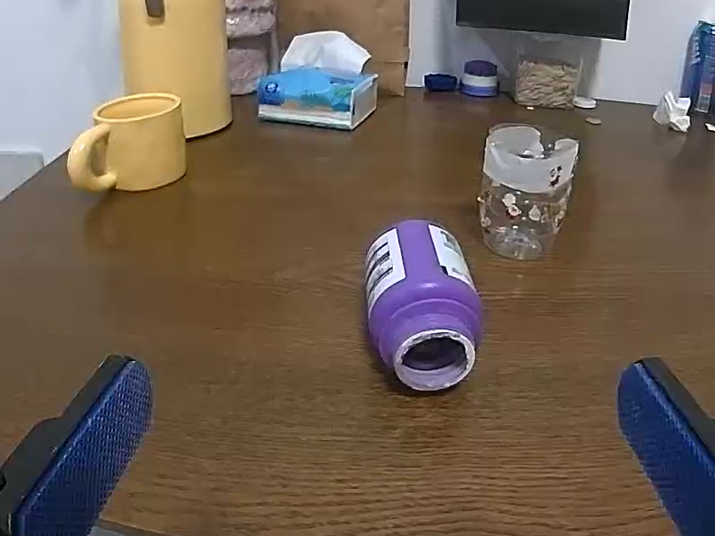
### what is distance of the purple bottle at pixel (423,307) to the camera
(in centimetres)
27.8 centimetres

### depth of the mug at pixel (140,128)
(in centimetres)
49.2 centimetres

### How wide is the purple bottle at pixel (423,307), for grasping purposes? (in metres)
0.061 metres

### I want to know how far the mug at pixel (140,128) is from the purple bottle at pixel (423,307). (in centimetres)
35.3 centimetres

